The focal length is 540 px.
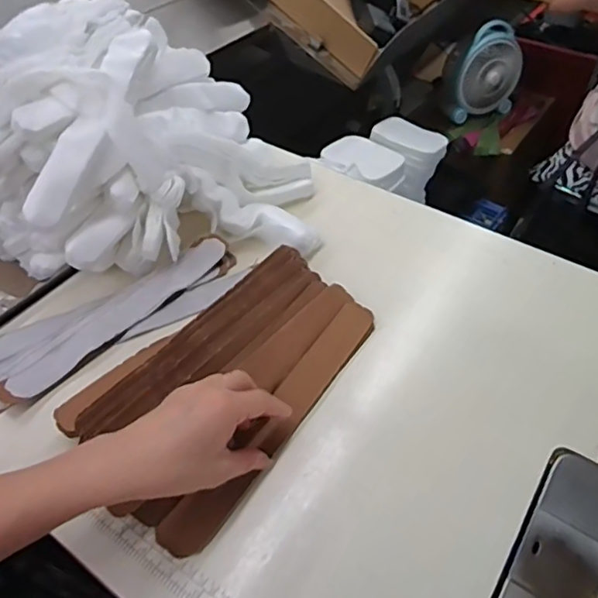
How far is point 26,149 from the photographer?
52.2cm

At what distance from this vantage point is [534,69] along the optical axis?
205.4 centimetres

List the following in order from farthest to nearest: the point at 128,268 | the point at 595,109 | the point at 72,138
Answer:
the point at 595,109 > the point at 128,268 > the point at 72,138

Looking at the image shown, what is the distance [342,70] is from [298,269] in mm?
780

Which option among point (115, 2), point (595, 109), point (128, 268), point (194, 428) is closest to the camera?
point (194, 428)

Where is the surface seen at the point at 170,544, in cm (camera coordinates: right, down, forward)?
(-9.7, 18.5, 40.3)

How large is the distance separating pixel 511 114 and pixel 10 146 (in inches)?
62.76

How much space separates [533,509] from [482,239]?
34.5 centimetres

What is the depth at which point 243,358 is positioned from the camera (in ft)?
1.648

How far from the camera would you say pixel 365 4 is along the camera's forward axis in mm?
1258

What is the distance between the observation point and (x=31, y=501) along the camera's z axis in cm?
32.9

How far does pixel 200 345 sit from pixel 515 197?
1.873 meters

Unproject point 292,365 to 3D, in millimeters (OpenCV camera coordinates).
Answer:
(-6, 63, 510)

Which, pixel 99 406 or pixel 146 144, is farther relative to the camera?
pixel 146 144

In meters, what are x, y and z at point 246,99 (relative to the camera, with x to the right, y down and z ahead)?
(-0.069, -0.264, 0.708)

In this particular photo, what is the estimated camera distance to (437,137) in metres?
1.199

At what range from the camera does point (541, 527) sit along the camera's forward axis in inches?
16.27

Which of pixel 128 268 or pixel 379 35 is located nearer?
pixel 128 268

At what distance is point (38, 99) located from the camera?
1.741 ft

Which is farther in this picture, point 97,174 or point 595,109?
point 595,109

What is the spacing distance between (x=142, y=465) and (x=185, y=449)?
29mm

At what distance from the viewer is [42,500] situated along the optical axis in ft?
1.087

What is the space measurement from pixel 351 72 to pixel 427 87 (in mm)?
1063
